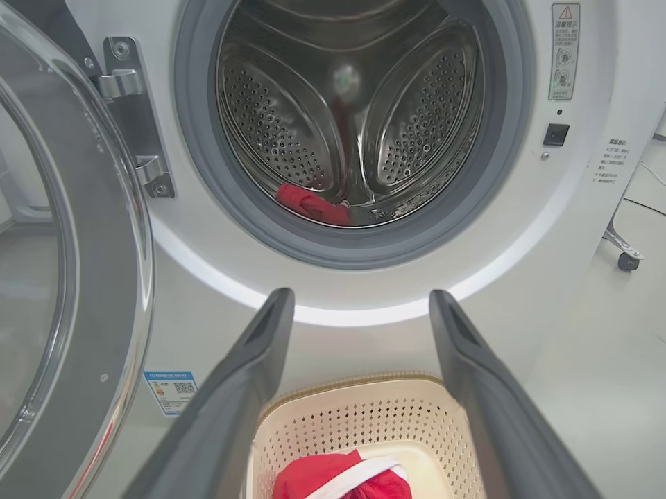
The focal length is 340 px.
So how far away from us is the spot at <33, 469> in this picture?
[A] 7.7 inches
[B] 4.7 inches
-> [A]
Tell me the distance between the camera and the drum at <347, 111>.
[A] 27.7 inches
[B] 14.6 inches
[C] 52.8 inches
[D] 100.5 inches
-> [B]
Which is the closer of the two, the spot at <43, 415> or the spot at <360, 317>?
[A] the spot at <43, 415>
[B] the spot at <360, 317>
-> [A]
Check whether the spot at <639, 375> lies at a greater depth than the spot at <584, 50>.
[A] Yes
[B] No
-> [A]
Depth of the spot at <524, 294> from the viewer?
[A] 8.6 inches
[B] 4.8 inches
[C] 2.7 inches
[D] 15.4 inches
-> [D]
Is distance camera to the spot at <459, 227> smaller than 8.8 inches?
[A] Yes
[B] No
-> [B]
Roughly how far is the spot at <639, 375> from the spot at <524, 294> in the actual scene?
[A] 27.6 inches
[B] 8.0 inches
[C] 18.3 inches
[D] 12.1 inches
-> [C]
